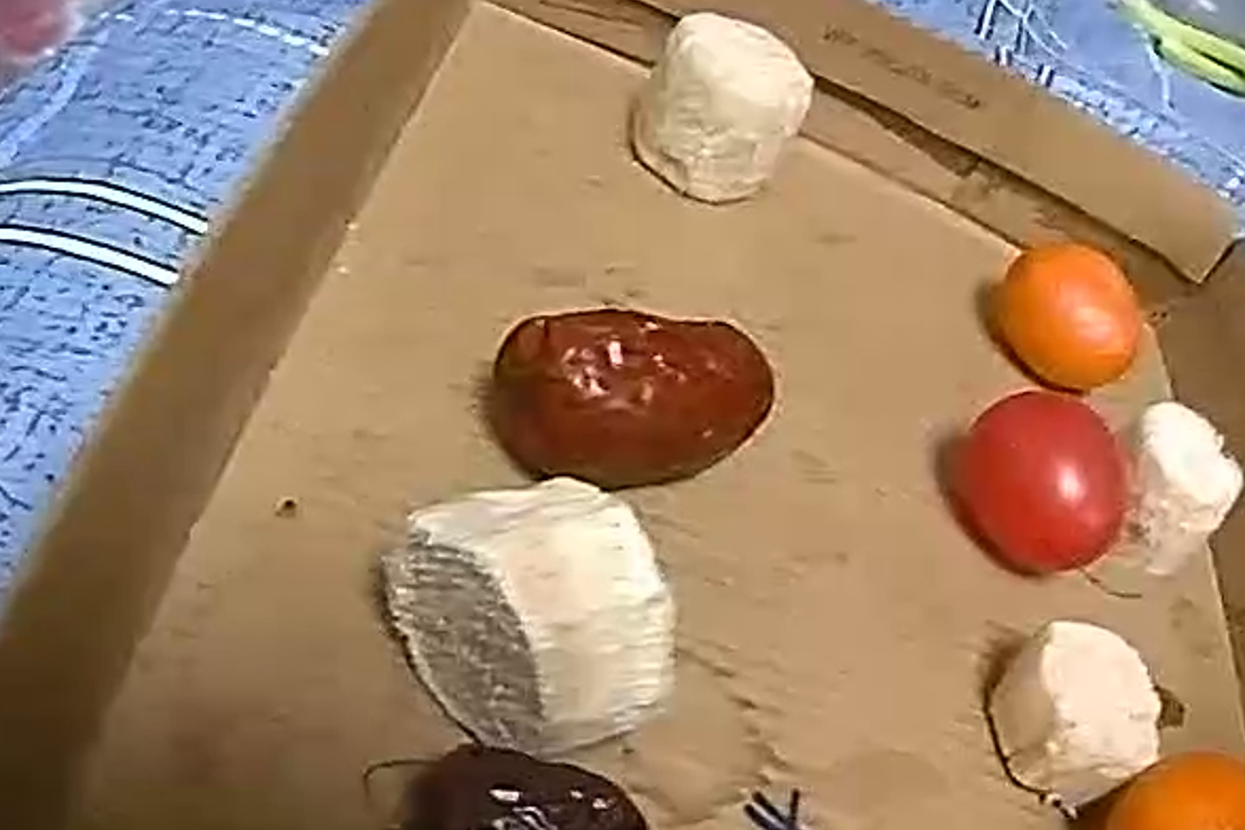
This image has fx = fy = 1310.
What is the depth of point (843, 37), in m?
0.277
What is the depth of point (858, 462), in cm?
22.5
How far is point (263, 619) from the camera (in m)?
0.168
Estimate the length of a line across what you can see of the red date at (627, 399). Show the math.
Physical size ≈ 4.6 cm
Opposite edges: (483, 399), (776, 399)
Apparent size = 776 - 483 = 293 px
